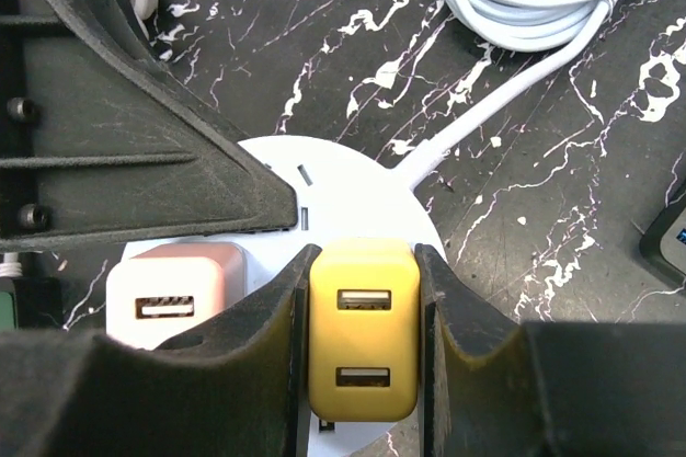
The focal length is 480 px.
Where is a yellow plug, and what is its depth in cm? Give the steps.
Position in the image: (365, 270)
Endpoints: (309, 330), (419, 330)
Size in the image = 419 - 309 = 110 px
Actual size ≈ 2.5 cm
Distance = focal length * actual size / size in the image = 480 * 2.5 / 110 = 10.9 cm
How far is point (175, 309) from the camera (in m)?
0.11
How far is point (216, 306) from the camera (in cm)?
11.3
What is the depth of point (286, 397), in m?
0.10
